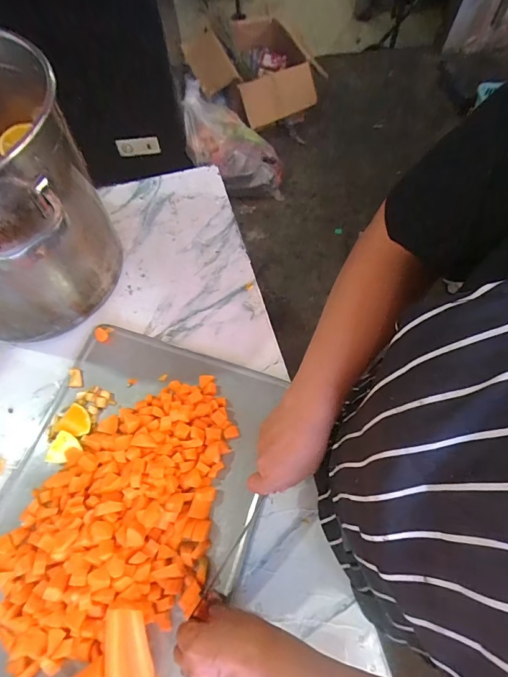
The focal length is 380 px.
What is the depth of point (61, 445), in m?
0.503
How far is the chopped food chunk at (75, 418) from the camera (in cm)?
52.9
